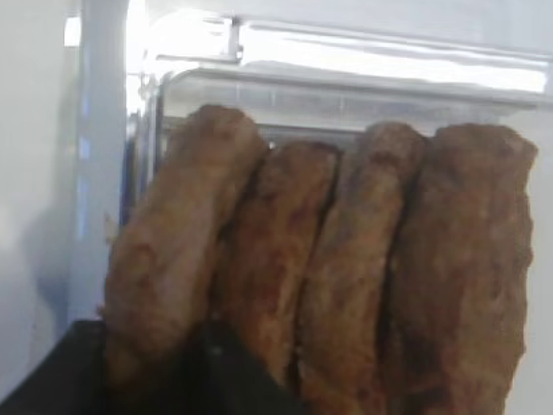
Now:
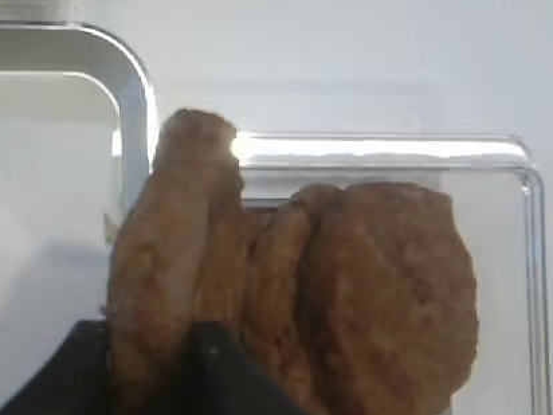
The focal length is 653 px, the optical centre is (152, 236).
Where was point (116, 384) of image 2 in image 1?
on the gripper
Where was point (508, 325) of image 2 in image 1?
[552, 311]
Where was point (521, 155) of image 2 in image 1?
out of view
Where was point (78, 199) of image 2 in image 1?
[13, 111]
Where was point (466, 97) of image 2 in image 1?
[546, 10]
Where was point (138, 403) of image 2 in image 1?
moved
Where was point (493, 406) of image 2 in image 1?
[522, 408]
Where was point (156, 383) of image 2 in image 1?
moved
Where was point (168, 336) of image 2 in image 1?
moved
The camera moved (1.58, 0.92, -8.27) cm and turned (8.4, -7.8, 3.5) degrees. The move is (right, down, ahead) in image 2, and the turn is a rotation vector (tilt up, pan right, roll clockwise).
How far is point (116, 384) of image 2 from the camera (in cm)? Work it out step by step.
In image 1: it moves with the camera, so can't triangulate
Estimated depth ~ 11.1 cm
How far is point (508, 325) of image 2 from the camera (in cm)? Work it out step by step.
In image 1: (552, 311)
Lens distortion: small
Without the rotation = (552, 311) rotated by (-8.4, 7.8, -3.5) degrees = (708, 392)
Disparity in x = 708 - 508 = 200 px
Pixels from centre = 708 - 152 = 556 px
Depth = (focal length * move right - pixels from centre * move ahead) / disparity = (653 * 1.58 - 556 * (-8.27)) / 200 = (1031.74 - (-4598.12)) / 200 = 5629.86 / 200 = 28.1 cm
